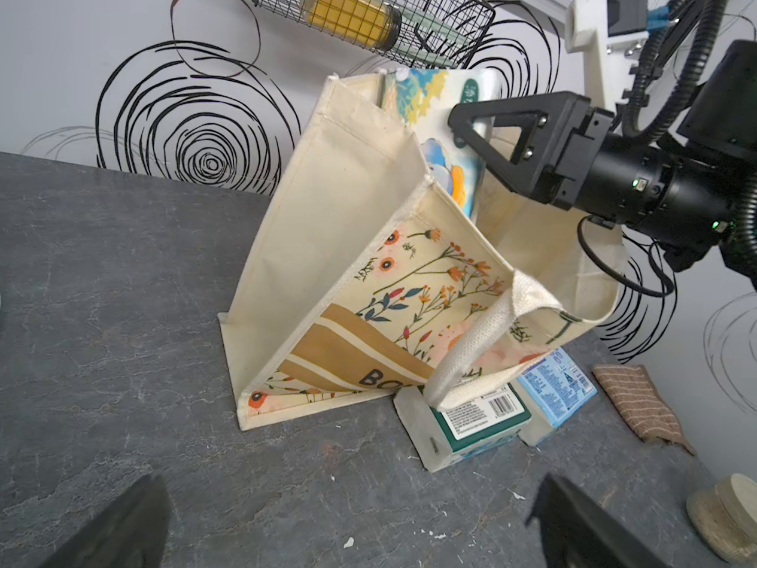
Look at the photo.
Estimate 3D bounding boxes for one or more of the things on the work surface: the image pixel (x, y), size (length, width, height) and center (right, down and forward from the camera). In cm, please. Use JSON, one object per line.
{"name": "green and white box", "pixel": [441, 440], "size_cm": [14.9, 7.8, 6.0], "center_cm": [9.5, 15.9, 47.6]}

